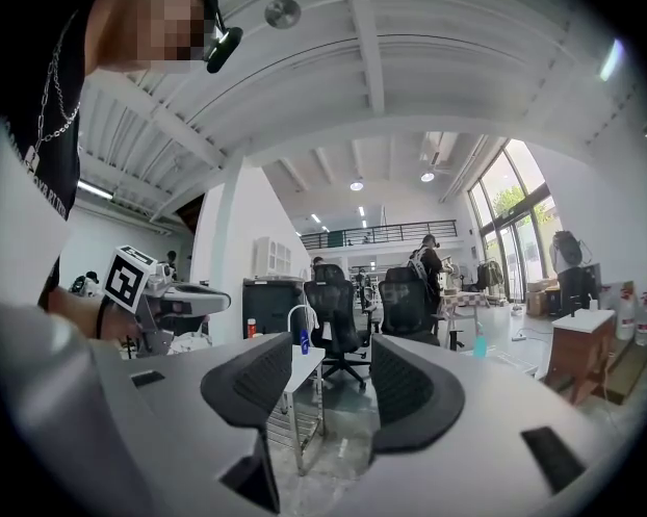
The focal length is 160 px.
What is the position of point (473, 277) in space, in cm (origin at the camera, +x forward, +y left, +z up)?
(453.1, -567.4, -72.0)

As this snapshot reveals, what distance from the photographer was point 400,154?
16.824ft

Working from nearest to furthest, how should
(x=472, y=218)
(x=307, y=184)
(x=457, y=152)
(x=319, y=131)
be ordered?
(x=319, y=131)
(x=457, y=152)
(x=472, y=218)
(x=307, y=184)

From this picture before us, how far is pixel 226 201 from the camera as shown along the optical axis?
4.639 ft

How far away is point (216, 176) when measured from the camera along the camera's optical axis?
1734 millimetres

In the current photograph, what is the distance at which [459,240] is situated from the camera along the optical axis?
5.431 metres

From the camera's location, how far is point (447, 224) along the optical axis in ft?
19.228

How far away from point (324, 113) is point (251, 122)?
2.598 ft

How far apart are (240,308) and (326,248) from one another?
619.6 cm

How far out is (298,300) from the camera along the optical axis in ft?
5.054

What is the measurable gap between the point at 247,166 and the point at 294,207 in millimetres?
6774

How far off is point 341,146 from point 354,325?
6.615 m

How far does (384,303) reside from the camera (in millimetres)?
1670

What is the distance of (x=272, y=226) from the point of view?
3531 millimetres

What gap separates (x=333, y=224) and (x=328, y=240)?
0.894 metres

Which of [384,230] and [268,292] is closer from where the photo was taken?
[268,292]

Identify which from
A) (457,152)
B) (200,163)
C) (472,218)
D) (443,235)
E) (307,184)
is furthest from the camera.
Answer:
(307,184)

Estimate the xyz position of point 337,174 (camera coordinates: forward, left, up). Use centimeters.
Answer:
(706.4, -66.4, 409.2)

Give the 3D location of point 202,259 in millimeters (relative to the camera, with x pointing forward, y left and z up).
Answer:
(1897, 1693, -16)

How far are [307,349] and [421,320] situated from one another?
1239 millimetres

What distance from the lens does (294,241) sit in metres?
4.483

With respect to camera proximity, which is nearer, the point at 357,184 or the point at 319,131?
the point at 319,131
